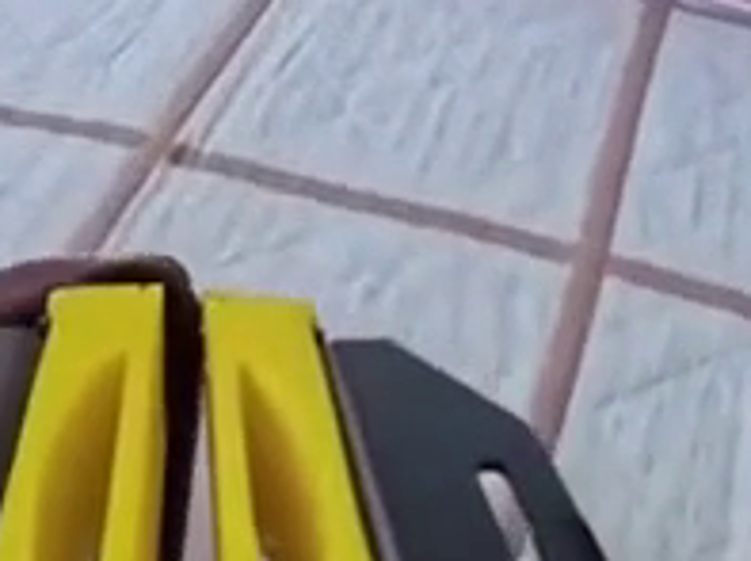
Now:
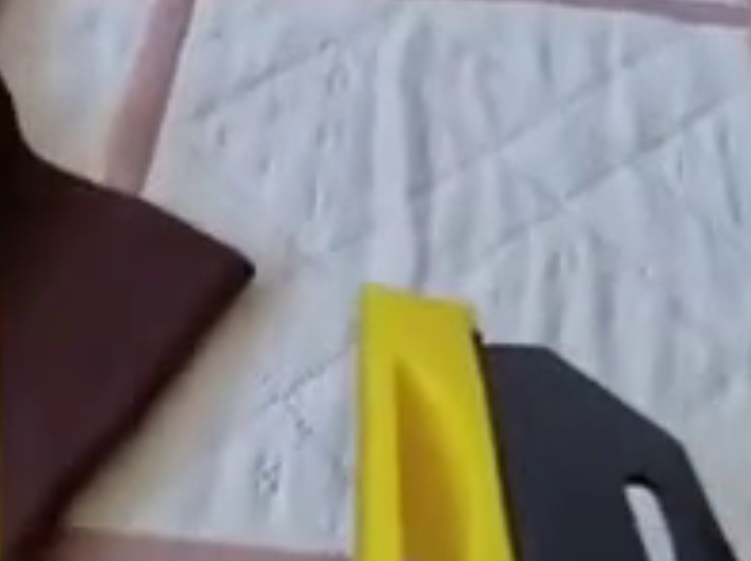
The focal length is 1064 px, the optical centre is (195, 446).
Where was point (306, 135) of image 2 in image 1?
[684, 446]
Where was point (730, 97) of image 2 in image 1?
out of view
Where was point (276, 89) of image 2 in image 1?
[663, 395]
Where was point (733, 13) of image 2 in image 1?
out of view
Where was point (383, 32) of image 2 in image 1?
[750, 359]
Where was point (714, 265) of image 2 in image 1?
out of view
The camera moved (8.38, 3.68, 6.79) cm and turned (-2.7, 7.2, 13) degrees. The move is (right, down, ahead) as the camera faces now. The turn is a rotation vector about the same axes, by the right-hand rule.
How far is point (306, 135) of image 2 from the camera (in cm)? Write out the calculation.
In image 1: (684, 446)
Lens distortion: too large to triangulate
Depth by eye ≈ 28.4 cm
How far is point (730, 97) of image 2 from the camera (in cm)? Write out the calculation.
In image 1: out of view, so can't triangulate
Depth by eye ≈ 27.6 cm
